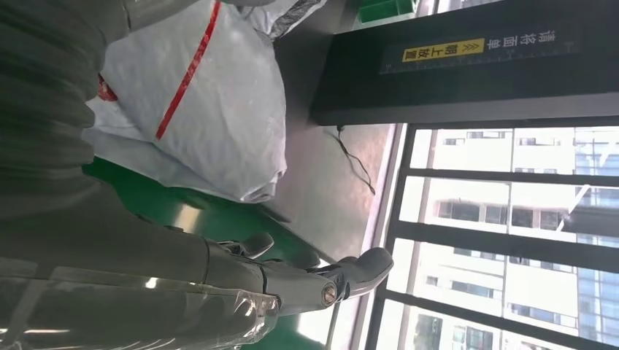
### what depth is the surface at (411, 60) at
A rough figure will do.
Around 391 mm

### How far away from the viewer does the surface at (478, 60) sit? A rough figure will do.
Around 348 mm

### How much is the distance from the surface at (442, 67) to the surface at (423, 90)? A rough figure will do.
Around 36 mm

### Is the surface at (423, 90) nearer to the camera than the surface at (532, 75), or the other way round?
The surface at (532, 75)

